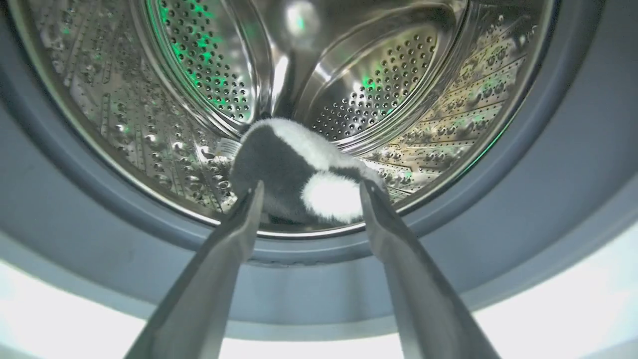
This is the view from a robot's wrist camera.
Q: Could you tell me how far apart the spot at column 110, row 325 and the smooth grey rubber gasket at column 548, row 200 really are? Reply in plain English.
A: That's roughly 28.9 centimetres.
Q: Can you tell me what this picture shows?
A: A two-fingered gripper reaches toward a fuzzy dark grey and white item lying inside the metal drum of what looks like a washing machine.
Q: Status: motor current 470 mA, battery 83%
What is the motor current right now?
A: 470 mA
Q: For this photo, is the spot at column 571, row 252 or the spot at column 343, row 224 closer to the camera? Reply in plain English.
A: The spot at column 571, row 252 is nearer.
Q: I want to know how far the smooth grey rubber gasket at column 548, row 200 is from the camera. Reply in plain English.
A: About 10.8 centimetres from the camera.
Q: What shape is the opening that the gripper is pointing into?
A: The opening is round.
